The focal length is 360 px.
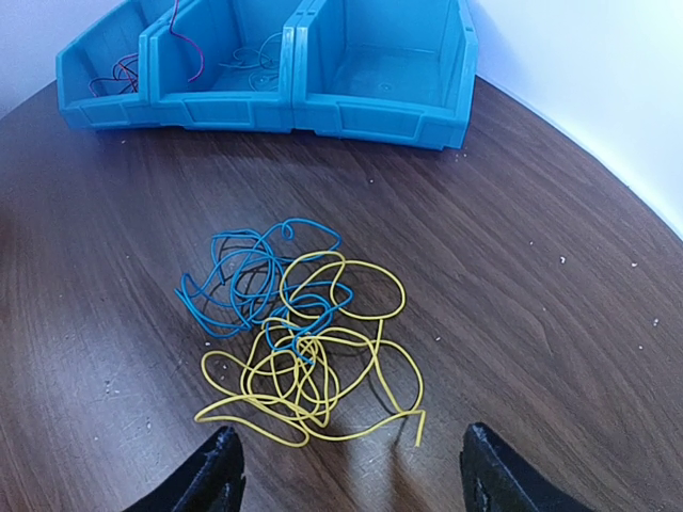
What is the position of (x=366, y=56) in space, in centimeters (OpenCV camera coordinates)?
(2.6, -25.8, 42.5)

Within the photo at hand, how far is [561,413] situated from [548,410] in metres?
0.01

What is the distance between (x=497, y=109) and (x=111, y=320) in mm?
449

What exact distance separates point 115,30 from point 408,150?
427 mm

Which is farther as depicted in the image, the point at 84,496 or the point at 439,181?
the point at 439,181

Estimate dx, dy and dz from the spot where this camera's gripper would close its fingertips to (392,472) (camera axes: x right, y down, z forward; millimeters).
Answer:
(27, 81, 104)

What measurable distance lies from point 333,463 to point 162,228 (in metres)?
0.24

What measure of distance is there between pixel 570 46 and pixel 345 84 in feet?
0.90

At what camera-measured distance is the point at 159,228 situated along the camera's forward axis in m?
0.29

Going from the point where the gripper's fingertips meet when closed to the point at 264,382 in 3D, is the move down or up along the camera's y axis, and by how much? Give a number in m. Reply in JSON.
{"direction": "down", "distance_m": 0.031}

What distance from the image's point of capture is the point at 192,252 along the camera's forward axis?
27.9 cm

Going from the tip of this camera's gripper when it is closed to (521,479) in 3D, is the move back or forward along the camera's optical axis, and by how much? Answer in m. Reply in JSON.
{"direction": "back", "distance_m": 0.032}

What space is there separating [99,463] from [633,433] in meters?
0.40

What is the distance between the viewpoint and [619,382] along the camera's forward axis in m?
0.21

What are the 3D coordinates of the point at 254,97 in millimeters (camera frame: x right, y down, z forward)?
(-83, -140, 298)

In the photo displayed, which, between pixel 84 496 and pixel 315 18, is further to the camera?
pixel 315 18

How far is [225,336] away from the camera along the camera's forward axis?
9.09 inches

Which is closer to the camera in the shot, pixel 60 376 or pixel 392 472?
pixel 392 472

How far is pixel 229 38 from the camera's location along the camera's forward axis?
423 mm

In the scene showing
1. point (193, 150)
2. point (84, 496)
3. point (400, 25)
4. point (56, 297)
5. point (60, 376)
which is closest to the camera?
point (84, 496)

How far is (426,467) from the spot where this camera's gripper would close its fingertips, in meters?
0.14

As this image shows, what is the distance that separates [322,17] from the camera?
0.962 feet

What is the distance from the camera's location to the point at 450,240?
0.928 feet

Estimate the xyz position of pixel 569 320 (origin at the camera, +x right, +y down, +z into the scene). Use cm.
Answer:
(17.5, 5.2, 24.4)

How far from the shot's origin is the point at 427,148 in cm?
33.6

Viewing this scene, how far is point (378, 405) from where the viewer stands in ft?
0.72

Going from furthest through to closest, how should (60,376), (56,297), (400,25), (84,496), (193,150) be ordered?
(400,25) → (193,150) → (56,297) → (60,376) → (84,496)
